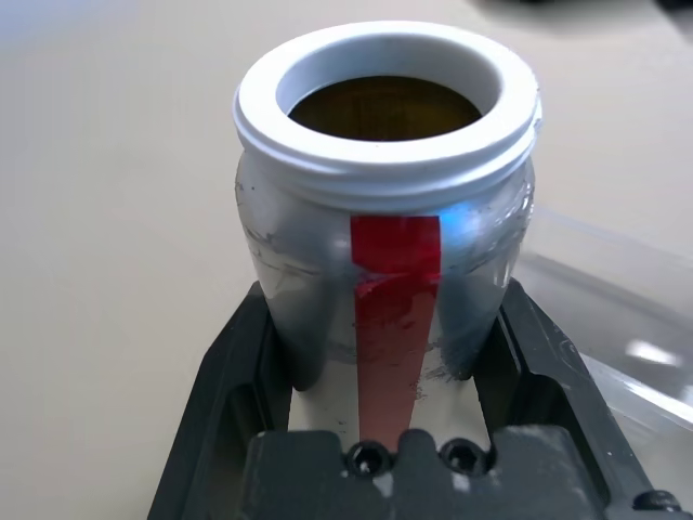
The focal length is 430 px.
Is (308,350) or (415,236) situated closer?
(415,236)

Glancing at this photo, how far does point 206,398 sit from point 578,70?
52.7cm

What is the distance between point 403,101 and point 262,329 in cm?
5.5

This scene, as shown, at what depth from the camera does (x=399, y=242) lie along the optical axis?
0.200 ft

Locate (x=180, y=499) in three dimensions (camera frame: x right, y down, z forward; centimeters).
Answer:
(-2.5, 3.5, 6.2)

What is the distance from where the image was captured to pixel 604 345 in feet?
0.742

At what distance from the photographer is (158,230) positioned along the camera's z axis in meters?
0.312

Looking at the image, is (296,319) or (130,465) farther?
(130,465)

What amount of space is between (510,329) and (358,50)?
62 millimetres

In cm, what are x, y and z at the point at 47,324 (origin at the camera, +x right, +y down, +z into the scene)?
(-18.2, 3.8, 25.7)

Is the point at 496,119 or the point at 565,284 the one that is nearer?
the point at 496,119

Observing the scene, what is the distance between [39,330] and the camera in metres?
0.255

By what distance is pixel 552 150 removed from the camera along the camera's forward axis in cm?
35.7

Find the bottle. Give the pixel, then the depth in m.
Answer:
[390, 272], 0.063 m

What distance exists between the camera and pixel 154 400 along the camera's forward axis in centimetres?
22.0

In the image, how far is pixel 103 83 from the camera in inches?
19.77

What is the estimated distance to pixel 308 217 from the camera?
0.062 m

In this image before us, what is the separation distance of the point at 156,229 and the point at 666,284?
33.6cm
